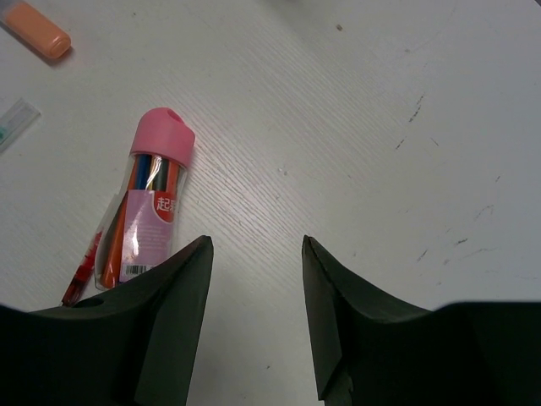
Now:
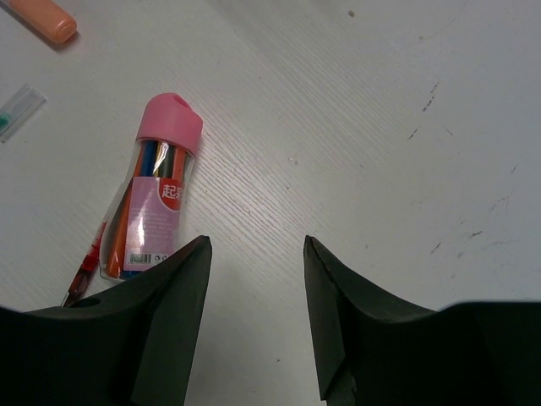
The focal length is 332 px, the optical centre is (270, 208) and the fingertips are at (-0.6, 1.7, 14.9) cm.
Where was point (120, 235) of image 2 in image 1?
[115, 246]
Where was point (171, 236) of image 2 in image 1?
[165, 247]
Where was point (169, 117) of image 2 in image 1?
[163, 132]
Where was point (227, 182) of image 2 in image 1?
[218, 192]
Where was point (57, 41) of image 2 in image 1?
[52, 56]
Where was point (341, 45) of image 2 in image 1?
[329, 58]
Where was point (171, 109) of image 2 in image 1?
[164, 124]
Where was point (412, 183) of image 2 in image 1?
[399, 192]
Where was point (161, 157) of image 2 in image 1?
[155, 171]
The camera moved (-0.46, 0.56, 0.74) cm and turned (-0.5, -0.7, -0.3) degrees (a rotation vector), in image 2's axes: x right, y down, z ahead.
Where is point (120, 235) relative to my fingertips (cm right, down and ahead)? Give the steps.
Match in image 1: (115, 246)
Lens distortion: small
With the camera's turn undone = (115, 246) rotated by (0.5, 0.7, 0.3) degrees = (120, 242)
Shift in y = 242 - 235 = 7 px, too small to triangulate
Estimated depth ≈ 20.7 cm
Right of the camera = (x - centre x) × depth / focal length = (120 - 270) × 20.7 / 332 = -9.4 cm
Down from the camera = (y - centre y) × depth / focal length = (235 - 208) × 20.7 / 332 = 1.7 cm
From the fingertips = (right, down, depth) - fingertips = (-9.4, 1.7, 20.7) - (-0.6, 1.7, 14.9) = (-8.8, 0.0, 5.8) cm
Between the fingers? no
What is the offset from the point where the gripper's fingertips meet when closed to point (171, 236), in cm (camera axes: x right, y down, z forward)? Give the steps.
Match in image 1: (165, 247)
Lens distortion: small
With the camera's turn undone = (165, 247) rotated by (0.5, 0.7, 0.3) degrees = (169, 243)
Shift in y = 243 - 236 = 7 px, too small to triangulate
Estimated depth ≈ 21.7 cm
Right of the camera = (x - centre x) × depth / focal length = (171 - 270) × 21.7 / 332 = -6.5 cm
Down from the camera = (y - centre y) × depth / focal length = (236 - 208) × 21.7 / 332 = 1.8 cm
From the fingertips = (right, down, depth) - fingertips = (-6.5, 1.8, 21.7) - (-0.6, 1.7, 14.9) = (-5.9, 0.1, 6.8) cm
Between the fingers? no
